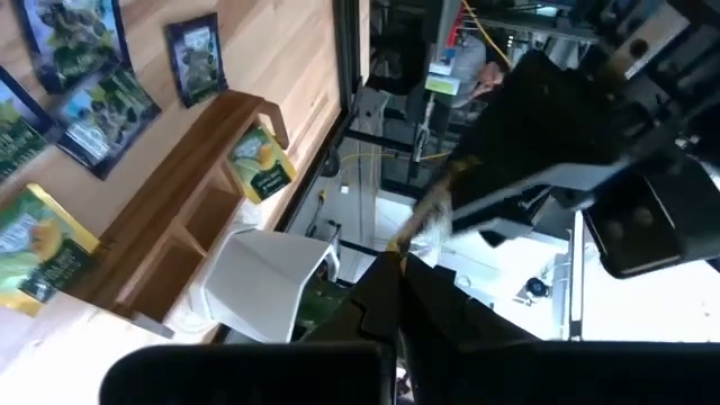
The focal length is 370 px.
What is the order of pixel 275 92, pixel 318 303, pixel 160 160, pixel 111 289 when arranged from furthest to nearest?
pixel 275 92 → pixel 318 303 → pixel 160 160 → pixel 111 289

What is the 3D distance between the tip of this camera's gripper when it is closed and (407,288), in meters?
0.026

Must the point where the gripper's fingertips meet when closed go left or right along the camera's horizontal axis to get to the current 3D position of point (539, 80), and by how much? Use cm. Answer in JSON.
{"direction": "right", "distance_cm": 5.9}

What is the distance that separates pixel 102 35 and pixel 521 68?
0.894 feet

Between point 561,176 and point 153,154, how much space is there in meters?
0.328

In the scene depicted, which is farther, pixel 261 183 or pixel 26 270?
pixel 261 183

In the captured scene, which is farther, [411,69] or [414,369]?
[411,69]

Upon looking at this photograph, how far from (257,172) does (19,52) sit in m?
0.223

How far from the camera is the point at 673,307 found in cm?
301.2

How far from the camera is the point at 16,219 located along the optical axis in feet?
0.742

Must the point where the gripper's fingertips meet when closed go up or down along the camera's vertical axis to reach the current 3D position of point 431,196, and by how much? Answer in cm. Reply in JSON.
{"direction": "up", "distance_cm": 2.2}

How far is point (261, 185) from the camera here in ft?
1.355

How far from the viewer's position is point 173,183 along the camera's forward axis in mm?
326

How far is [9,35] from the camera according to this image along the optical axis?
0.202m

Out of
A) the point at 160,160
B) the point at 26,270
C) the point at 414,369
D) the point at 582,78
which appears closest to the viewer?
the point at 414,369

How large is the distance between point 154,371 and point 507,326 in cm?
5.3

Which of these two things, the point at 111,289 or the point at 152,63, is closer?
the point at 111,289

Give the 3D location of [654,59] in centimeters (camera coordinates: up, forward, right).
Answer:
(5.2, 12.9, 10.3)

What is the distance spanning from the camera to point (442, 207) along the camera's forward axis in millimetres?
144

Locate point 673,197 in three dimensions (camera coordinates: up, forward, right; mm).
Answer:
(3, 166, 141)

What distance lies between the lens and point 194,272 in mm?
354

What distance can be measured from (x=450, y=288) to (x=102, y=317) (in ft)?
1.182

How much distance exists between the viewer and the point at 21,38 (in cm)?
20.7

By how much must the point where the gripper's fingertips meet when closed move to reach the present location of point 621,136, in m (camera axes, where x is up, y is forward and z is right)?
(0.044, 0.025, 0.084)

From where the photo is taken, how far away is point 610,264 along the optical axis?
0.193 m

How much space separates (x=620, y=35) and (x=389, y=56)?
309.9cm

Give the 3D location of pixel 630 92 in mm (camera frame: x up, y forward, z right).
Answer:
(43, 139, 102)
